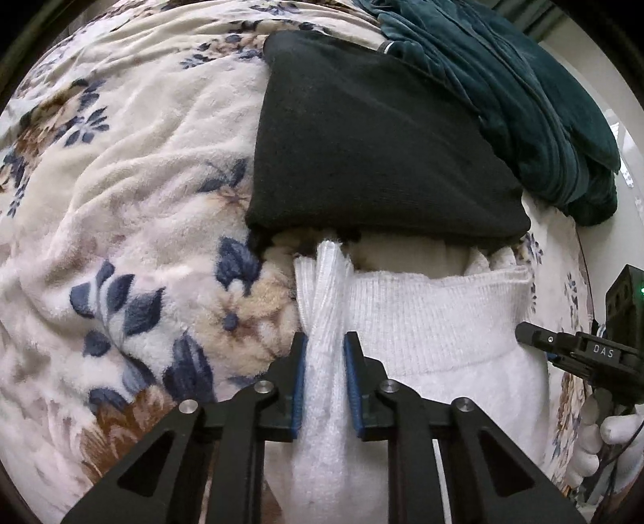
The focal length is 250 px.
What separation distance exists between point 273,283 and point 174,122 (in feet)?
0.462

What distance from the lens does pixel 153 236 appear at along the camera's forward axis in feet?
0.363

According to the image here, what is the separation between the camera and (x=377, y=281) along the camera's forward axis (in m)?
0.154

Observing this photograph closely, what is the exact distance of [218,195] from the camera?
13.0 centimetres

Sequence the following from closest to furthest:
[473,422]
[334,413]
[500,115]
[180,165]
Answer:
[473,422] → [334,413] → [180,165] → [500,115]

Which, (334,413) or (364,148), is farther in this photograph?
(364,148)

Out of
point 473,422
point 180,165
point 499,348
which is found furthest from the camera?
point 499,348

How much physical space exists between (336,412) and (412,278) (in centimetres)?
10.4

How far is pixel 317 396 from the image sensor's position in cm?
9.3

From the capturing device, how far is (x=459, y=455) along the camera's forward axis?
1.87 inches

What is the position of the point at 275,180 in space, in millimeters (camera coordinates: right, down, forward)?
(-27, -47, 135)

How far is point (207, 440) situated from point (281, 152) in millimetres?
145

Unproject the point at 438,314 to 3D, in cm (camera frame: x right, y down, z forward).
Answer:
(7.9, 3.5, 15.3)

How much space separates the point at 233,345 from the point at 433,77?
360 millimetres

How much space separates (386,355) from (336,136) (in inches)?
5.37

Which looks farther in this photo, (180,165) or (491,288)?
(491,288)

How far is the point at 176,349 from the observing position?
0.324ft

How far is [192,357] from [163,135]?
147 millimetres

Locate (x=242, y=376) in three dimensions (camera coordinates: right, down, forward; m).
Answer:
(-0.039, 0.056, 0.108)

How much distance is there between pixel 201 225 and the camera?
12.2cm

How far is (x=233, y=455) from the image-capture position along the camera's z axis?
1.83 inches

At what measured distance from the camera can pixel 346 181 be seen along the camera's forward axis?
139mm
